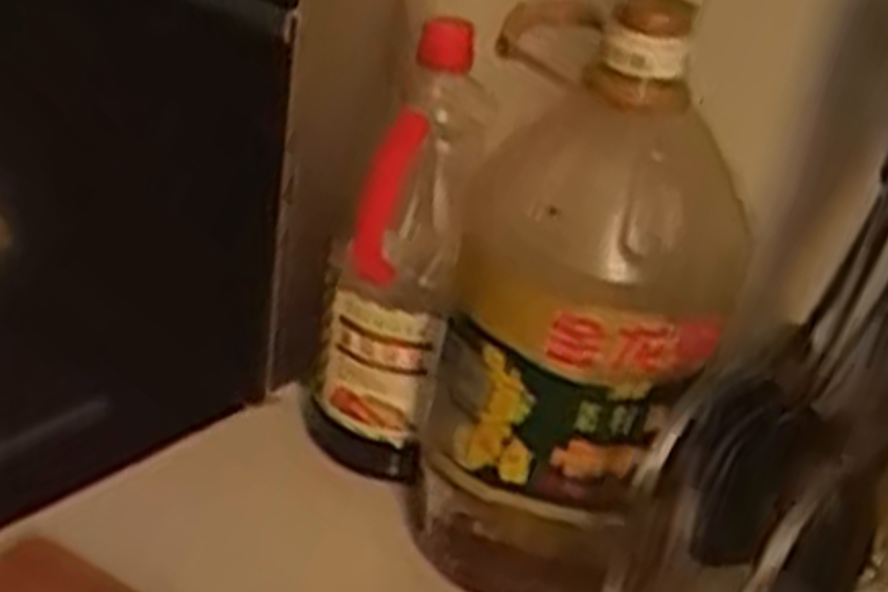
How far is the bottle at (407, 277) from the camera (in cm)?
90.5
